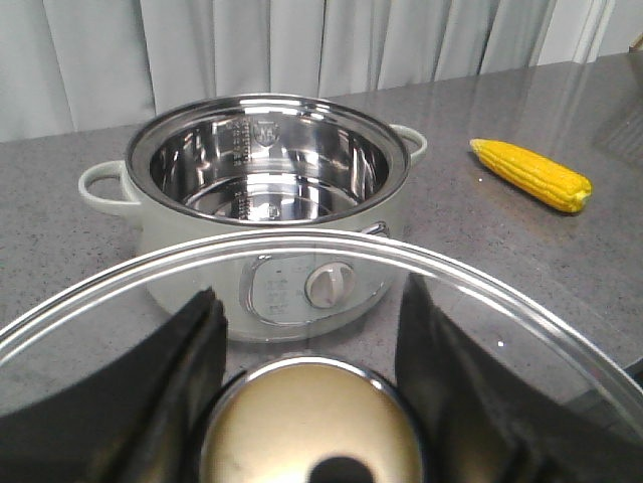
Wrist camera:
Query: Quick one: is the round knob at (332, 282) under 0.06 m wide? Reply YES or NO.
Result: YES.
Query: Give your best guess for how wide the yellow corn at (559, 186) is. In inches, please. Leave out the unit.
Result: 1.8
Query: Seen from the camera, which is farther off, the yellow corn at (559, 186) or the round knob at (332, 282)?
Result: yellow corn
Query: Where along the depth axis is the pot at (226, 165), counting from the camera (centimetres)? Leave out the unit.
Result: 51.6
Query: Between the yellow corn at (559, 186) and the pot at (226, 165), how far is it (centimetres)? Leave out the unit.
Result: 38.8
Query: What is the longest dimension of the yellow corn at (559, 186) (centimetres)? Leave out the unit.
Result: 17.7
